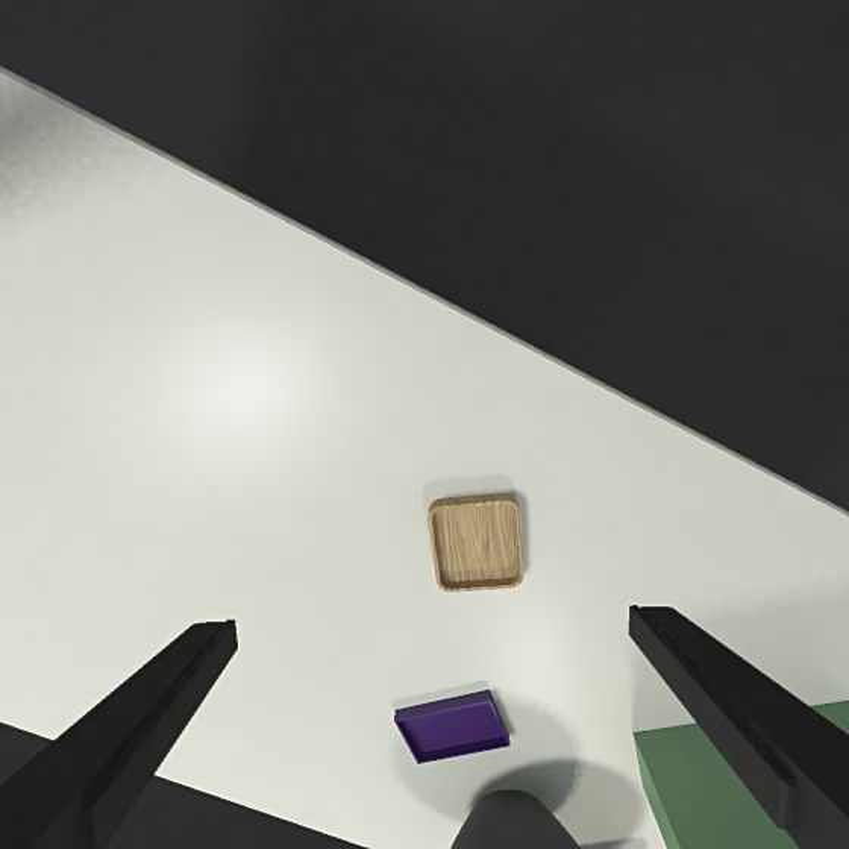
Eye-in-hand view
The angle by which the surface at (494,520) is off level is 0 degrees.
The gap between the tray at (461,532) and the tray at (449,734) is 0.121 meters.
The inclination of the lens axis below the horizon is 70 degrees.
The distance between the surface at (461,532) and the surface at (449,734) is 0.225 meters.
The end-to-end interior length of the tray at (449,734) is 0.087 meters.
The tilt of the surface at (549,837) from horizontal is 62 degrees.
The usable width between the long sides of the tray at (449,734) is 0.058 meters.
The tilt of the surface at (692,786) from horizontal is 90 degrees.
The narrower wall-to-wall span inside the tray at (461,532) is 0.061 meters.
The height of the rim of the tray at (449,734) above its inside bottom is 0.008 meters.
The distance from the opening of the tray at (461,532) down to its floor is 0.008 meters.
